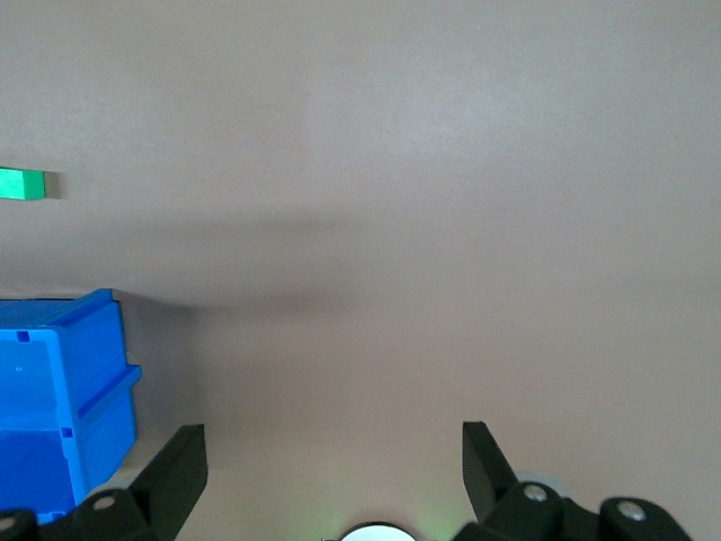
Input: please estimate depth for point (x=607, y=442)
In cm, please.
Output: I'd say 64 centimetres.
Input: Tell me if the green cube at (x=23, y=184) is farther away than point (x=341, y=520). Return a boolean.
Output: false
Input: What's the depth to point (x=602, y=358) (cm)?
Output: Roughly 61 centimetres from the viewpoint.
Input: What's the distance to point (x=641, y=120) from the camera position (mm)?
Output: The camera is 527 millimetres from point (x=641, y=120).
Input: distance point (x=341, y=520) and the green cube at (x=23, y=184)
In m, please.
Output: 0.65 metres or so.
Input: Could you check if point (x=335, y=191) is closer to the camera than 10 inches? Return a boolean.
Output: false
